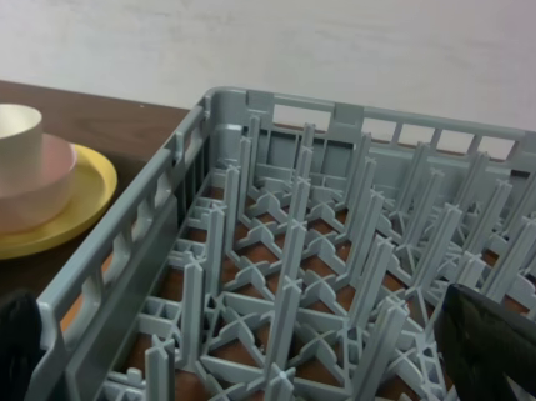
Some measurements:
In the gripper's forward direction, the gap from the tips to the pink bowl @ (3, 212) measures two hundred eleven millimetres.
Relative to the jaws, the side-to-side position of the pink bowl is one hundred eighty-six millimetres left.
